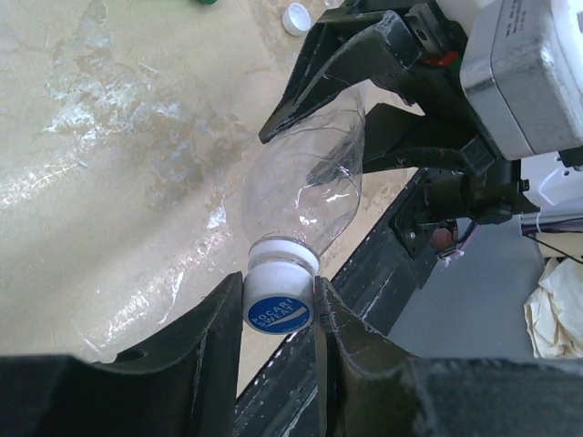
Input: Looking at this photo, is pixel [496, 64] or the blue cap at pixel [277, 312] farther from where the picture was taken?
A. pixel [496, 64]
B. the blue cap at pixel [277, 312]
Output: B. the blue cap at pixel [277, 312]
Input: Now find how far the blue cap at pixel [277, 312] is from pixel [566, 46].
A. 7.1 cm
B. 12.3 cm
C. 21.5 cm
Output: B. 12.3 cm
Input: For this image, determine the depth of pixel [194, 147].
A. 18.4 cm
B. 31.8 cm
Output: B. 31.8 cm
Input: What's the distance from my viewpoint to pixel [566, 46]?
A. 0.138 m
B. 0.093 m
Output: B. 0.093 m
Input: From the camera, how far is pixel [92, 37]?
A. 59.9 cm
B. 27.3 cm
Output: B. 27.3 cm
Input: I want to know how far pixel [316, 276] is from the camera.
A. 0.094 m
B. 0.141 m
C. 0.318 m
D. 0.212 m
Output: B. 0.141 m
